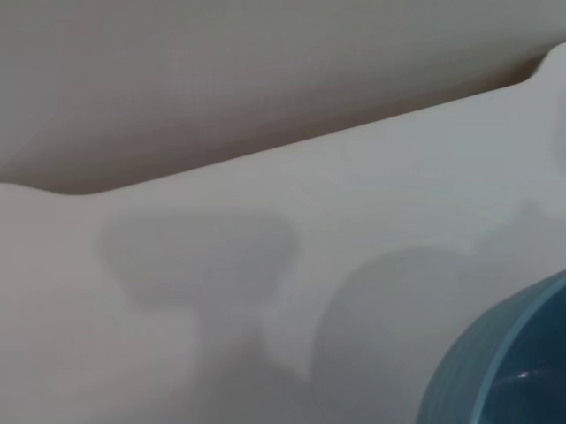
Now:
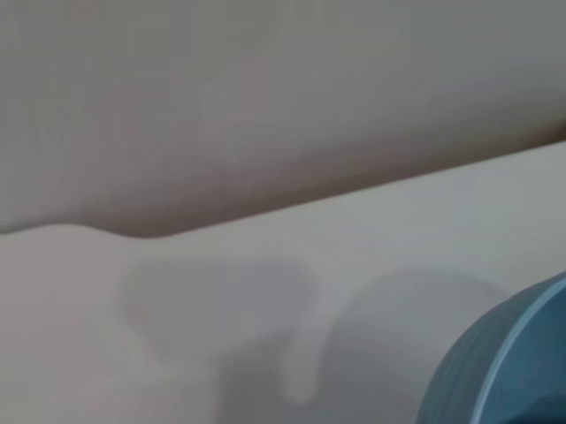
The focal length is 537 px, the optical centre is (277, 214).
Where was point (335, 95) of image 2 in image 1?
[275, 39]
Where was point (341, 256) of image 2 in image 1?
[288, 208]
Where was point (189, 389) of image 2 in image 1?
[131, 347]
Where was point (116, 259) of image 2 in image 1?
[51, 218]
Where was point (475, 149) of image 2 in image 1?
[428, 95]
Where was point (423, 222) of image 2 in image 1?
[371, 170]
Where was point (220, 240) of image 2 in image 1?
[162, 195]
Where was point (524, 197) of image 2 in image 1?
[474, 142]
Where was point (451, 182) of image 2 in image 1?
[401, 129]
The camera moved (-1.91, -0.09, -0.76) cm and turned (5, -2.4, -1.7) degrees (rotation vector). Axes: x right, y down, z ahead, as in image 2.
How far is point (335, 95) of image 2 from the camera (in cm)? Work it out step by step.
Match in image 1: (275, 39)
Lens distortion: small
Without the rotation = (275, 39) rotated by (-5, 2.4, 1.7) degrees = (302, 90)
Shift in x = 302 - 335 = -33 px
Pixels from centre = 302 - 277 = 25 px
Depth = (focal length × move right - pixels from centre × move ahead) / shift = (537 × (-1.91) - 25 × (-0.76)) / (-33) = (-1025.67 - (-19)) / (-33) = -1006.67 / (-33) = 30.5 cm
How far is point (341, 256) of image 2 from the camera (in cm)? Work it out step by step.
Match in image 1: (288, 208)
Lens distortion: small
Without the rotation = (288, 208) rotated by (-5, 2.4, 1.7) degrees = (310, 256)
Shift in x = 310 - 341 = -31 px
Pixels from centre = 310 - 277 = 33 px
Depth = (focal length × move right - pixels from centre × move ahead) / shift = (537 × (-1.91) - 33 × (-0.76)) / (-31) = (-1025.67 - (-25.08)) / (-31) = -1000.59 / (-31) = 32.3 cm
